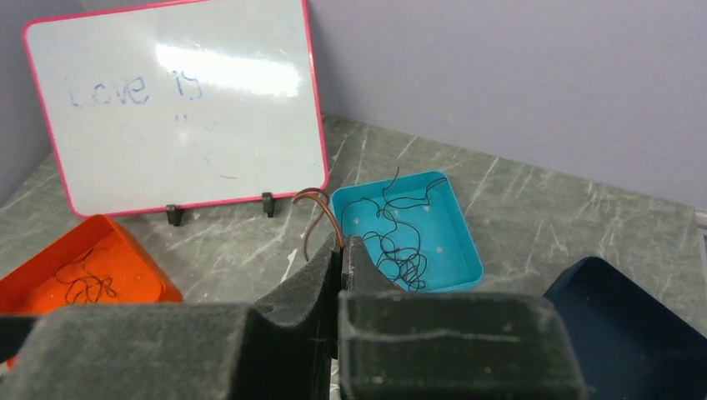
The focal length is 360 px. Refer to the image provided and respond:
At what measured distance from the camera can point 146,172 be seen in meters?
0.560

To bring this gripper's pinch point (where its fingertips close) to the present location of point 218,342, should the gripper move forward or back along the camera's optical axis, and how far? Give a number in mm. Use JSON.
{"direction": "back", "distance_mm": 117}

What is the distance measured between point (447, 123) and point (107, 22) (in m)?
0.543

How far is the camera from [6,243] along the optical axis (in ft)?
1.872

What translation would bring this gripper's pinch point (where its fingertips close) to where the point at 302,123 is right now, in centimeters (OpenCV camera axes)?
(-8.1, -13.1, 39.5)

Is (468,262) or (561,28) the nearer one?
(561,28)

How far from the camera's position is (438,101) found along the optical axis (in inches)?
23.29

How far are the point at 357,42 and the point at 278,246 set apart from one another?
13.24 inches

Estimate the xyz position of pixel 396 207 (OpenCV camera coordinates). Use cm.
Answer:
(6.0, 1.6, 59.3)

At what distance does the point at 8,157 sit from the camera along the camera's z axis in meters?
0.613

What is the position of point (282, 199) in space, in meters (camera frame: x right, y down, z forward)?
(-0.130, 0.002, 0.607)

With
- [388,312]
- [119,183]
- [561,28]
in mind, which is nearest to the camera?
[388,312]

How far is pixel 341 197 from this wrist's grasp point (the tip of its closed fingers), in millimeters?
414

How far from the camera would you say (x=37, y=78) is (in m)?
0.535

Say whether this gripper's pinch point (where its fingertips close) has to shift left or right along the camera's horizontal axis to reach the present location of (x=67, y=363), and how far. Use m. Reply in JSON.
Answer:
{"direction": "left", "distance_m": 0.020}

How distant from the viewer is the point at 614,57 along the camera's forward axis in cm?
44.2

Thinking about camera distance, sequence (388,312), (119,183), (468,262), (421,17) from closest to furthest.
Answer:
(388,312) < (421,17) < (468,262) < (119,183)

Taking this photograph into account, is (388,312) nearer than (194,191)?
Yes

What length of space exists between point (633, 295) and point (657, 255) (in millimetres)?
126

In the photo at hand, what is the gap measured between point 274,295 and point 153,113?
56.1 centimetres

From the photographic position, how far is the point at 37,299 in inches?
20.64

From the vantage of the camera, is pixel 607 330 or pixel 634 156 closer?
pixel 607 330

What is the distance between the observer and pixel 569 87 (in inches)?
19.57

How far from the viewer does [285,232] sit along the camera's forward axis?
1.892ft

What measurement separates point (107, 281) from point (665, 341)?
0.791 m

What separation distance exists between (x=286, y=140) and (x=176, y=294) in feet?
0.893

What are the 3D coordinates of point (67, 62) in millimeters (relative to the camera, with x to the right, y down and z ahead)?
(-433, -202, 530)
